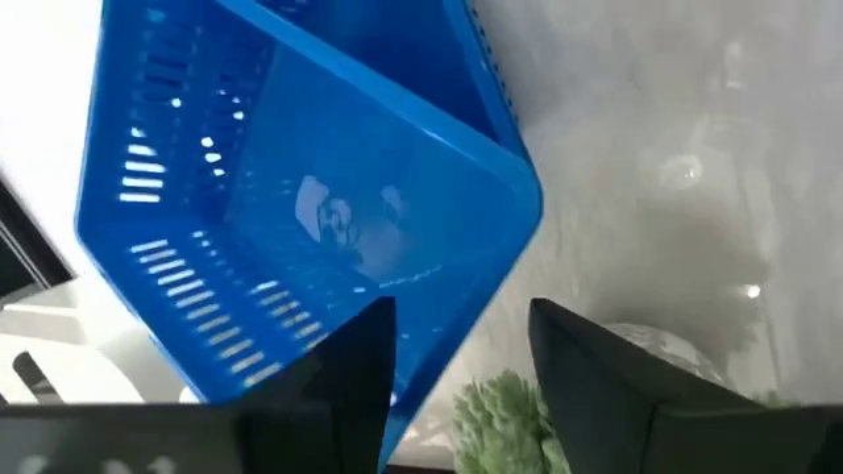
Prompt: Gripper pointing at the tilted blue basket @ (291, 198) with under 2 inches of offset from its axis? Answer yes or no.
Response: no

Prompt: Gripper pointing at the green plant with under 1.4 inches of offset from its axis? Answer yes or no.
Response: no

Prompt: How far must I push the gripper forward so the fingertips line up with the green plant? Round it. Spell it out.
Response: one inch

Prompt: Please estimate how far the tilted blue basket lies ahead of the gripper tips along its pointing axis. Round it. Spell it out.
Response: six inches

